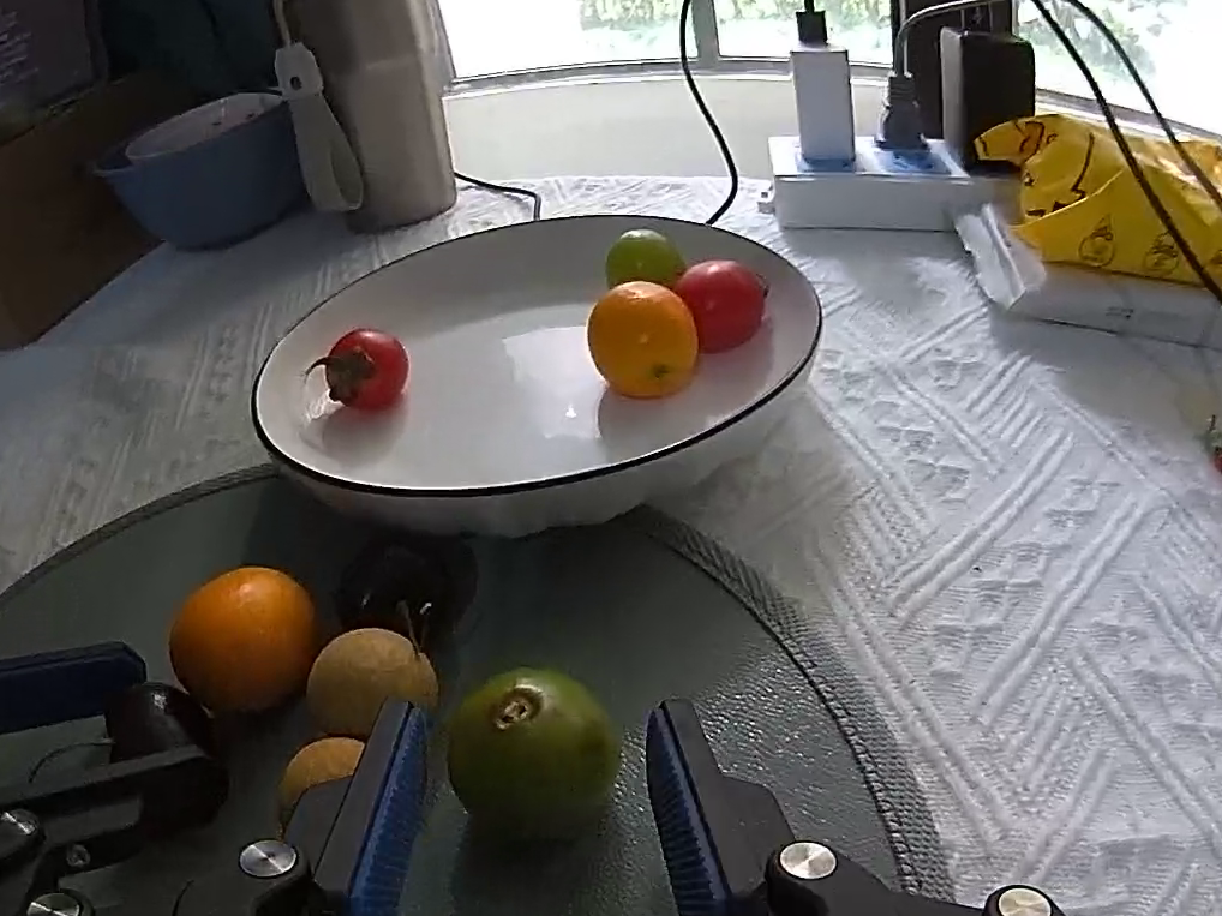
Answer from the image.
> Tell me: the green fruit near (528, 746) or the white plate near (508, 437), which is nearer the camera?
The green fruit is in front.
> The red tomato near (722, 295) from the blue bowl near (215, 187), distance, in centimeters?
approx 34.7 centimeters
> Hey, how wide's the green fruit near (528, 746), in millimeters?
Probably around 30 millimeters.
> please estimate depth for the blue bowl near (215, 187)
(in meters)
Estimated at 0.400 meters.
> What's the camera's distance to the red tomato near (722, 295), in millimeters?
218 millimeters, roughly.
